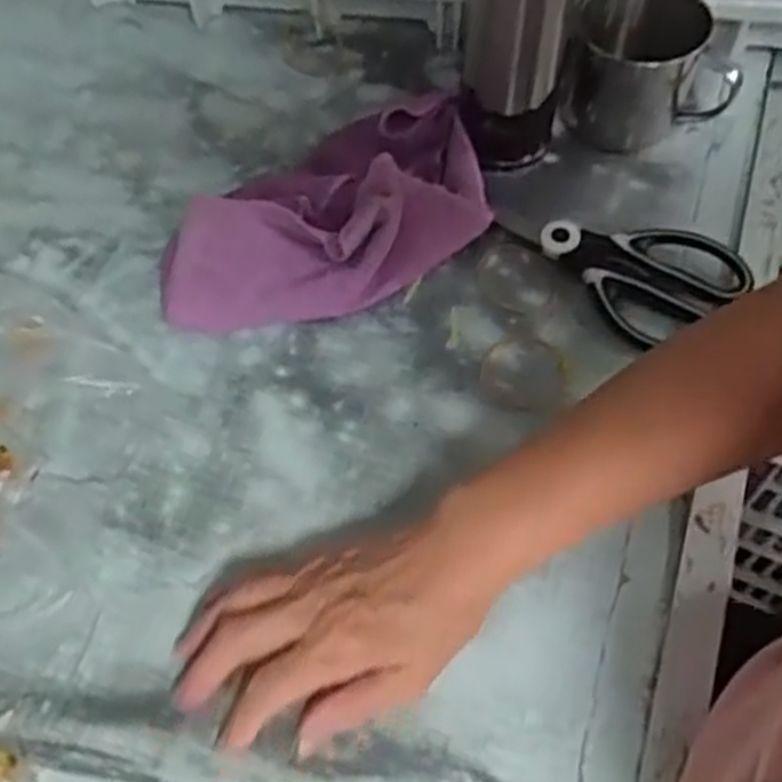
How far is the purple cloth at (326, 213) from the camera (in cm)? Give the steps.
Opposite edges: (161, 309), (477, 157)
True span ≈ 23.1 cm
Span in the image = √((477 − 161)² + (309 − 157)²) = 351 px
Focal length ≈ 870 px
Depth = focal length × true span / span in the image = 870 × 23.1 / 351 = 57.3 cm
